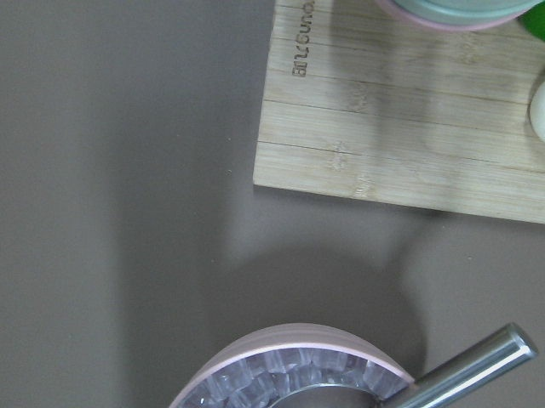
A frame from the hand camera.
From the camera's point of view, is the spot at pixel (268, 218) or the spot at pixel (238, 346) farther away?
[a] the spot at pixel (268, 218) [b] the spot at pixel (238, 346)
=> a
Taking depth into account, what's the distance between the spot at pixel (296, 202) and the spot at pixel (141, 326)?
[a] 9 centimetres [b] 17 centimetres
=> b
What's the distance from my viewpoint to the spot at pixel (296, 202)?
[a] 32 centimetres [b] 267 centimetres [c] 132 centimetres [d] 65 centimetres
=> a
